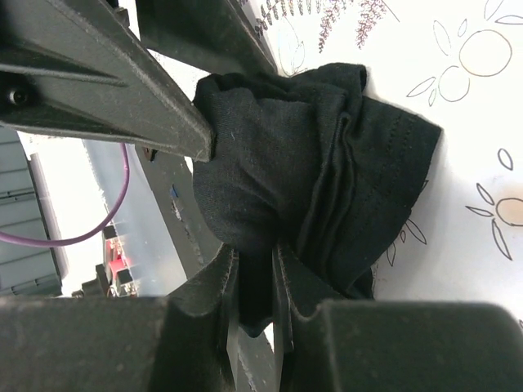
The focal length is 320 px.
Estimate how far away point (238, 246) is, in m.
0.12
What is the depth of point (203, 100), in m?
0.12
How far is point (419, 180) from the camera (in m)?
0.10
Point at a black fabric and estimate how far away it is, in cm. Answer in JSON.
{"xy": [319, 165], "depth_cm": 11.4}
